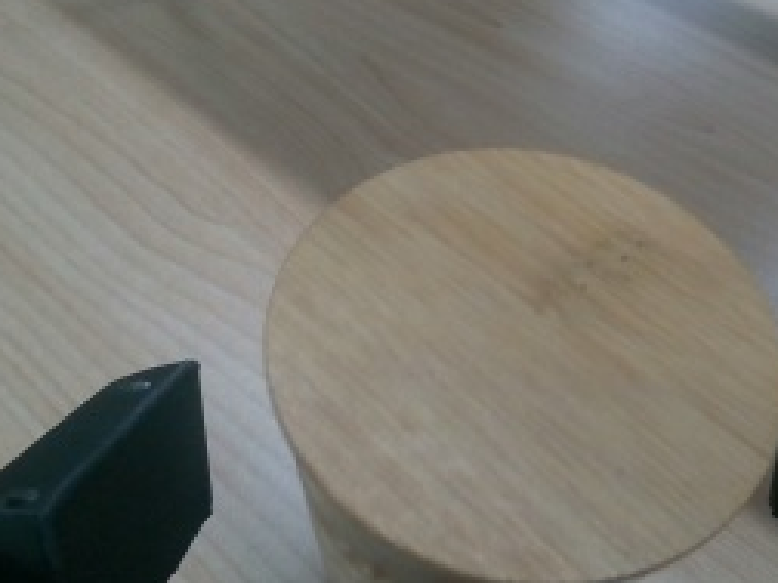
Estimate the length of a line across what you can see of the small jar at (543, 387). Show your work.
Physical size ≈ 7.0 cm
Opposite edges: (298, 465), (769, 316)
Apparent size = √((769 - 298)² + (465 - 316)²) = 494 px
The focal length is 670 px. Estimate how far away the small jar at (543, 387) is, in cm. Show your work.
Depth = focal length · physical size / apparent size = 670 · 7.0 / 494 = 9.5 cm
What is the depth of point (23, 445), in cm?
16.2
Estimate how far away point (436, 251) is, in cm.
10.3
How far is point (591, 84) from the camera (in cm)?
25.2
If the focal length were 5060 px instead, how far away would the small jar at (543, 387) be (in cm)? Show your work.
Depth = focal length · physical size / apparent size = 5060 · 7.0 / 494 = 71.7 cm
